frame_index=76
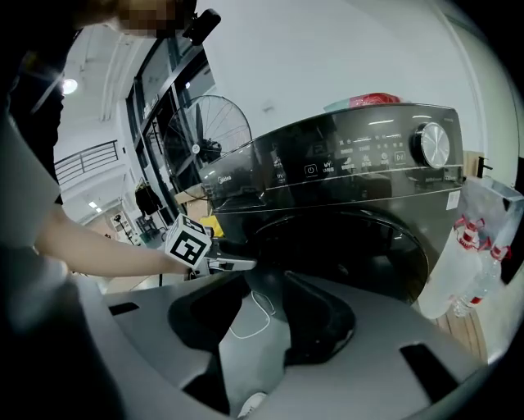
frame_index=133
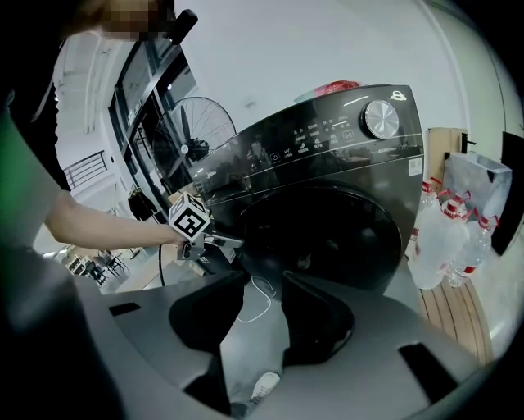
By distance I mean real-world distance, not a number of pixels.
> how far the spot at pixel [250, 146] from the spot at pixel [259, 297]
~890 mm
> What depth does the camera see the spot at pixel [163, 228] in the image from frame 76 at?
~2896 mm
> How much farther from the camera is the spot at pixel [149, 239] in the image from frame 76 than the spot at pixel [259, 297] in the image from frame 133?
2311 mm
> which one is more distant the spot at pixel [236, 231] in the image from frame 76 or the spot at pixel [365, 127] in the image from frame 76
the spot at pixel [236, 231] in the image from frame 76
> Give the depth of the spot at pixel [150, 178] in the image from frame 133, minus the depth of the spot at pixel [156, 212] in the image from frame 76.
-483 mm
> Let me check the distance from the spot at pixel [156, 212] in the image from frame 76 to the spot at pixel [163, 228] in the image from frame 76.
~504 mm
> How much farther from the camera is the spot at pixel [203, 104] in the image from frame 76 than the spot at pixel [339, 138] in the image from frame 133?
493 mm
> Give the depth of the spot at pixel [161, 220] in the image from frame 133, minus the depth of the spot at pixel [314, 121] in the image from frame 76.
2568 mm
